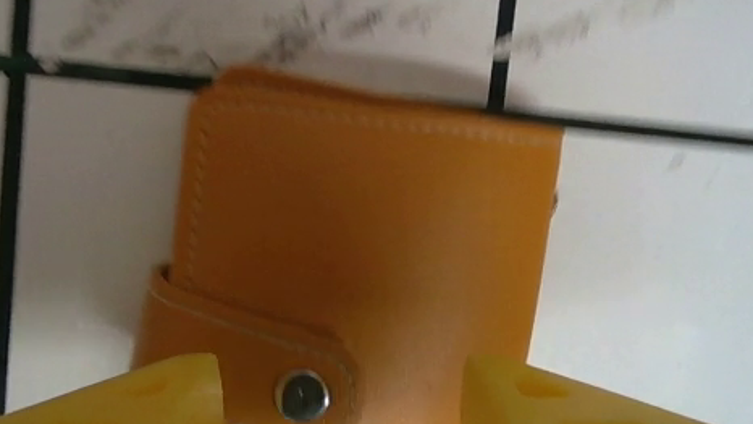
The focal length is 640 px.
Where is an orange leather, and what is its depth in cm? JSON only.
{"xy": [362, 235], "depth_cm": 11.9}
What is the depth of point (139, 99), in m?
0.13
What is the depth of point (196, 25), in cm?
12.8
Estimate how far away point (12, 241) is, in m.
0.13
